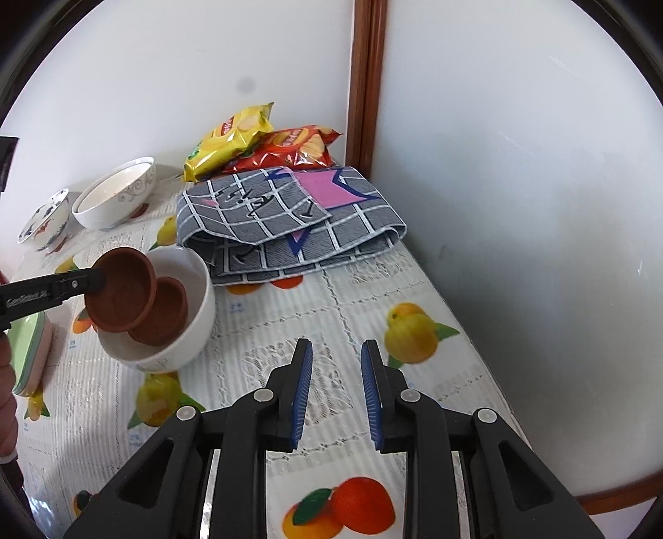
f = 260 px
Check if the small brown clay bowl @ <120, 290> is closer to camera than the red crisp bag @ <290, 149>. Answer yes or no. Yes.
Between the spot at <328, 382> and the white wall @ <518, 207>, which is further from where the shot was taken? white wall @ <518, 207>
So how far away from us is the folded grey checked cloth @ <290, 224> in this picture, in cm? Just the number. 28.2
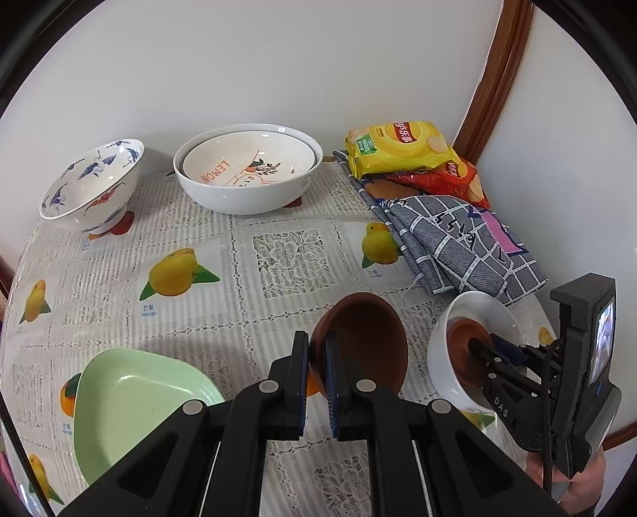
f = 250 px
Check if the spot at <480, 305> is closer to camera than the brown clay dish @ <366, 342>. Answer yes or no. No.
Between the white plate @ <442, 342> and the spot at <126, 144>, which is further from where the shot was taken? spot at <126, 144>
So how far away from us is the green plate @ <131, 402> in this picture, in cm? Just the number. 14.3
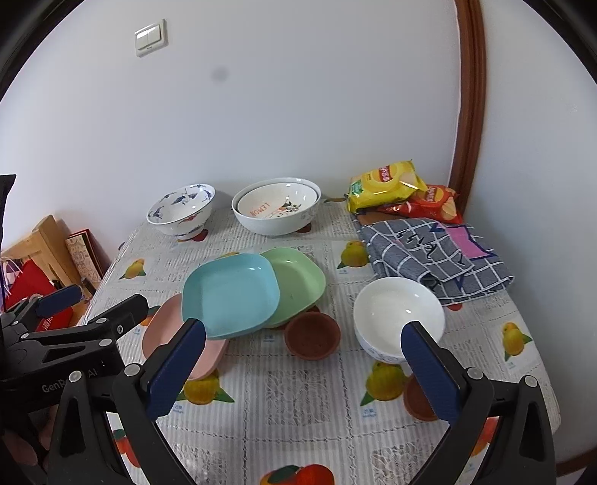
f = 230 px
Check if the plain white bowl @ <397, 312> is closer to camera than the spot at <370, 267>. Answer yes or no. Yes.
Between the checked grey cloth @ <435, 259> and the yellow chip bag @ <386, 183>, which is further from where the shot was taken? yellow chip bag
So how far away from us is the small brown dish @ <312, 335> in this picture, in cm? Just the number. 30.2
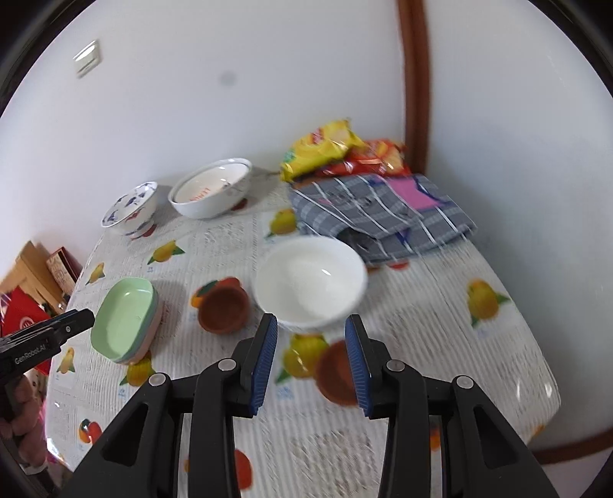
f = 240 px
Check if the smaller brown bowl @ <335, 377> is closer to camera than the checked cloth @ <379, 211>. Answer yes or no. Yes.
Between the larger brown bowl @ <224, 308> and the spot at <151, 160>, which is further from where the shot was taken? spot at <151, 160>
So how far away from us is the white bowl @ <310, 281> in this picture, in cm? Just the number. 30.5
